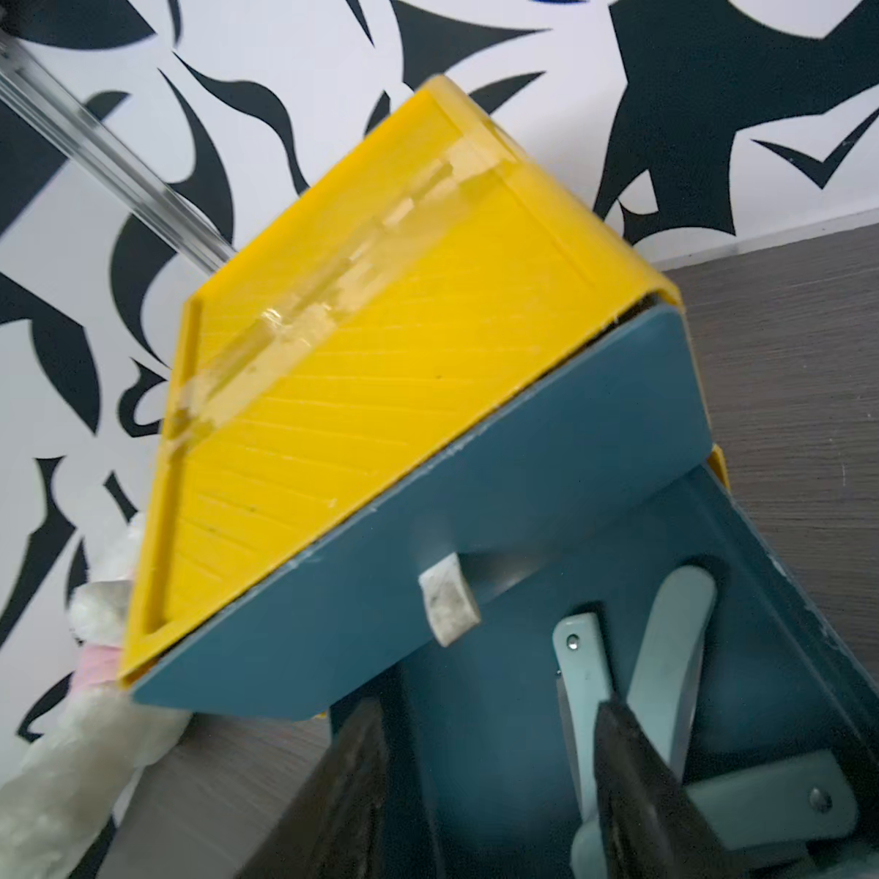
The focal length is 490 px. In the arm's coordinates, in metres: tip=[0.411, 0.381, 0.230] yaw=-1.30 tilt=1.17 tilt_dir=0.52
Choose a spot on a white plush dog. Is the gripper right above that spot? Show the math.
White plush dog: pixel (30, 834)
Spot straight below the gripper: (675, 778)
Error right in the image ≈ -0.374 m
Error up in the image ≈ -0.019 m
Image right, in the arm's axes = (cos(yaw), sin(yaw)) = (cos(-1.30), sin(-1.30)) = (0.267, -0.964)
Image up, in the arm's axes = (-sin(yaw), cos(yaw)) = (0.964, 0.267)
Move = error right × image right + error up × image up = -0.374 × (0.267, -0.964) + (-0.019) × (0.964, 0.267) = (-0.118, 0.355) m
Goal = tip + move = (0.411, 0.381) + (-0.118, 0.355) = (0.293, 0.736) m
Length of the move = √((-0.118)² + 0.355²) = 0.374 m
Lined up (within 0.02 m)? 0.374 ≥ 0.02, so no
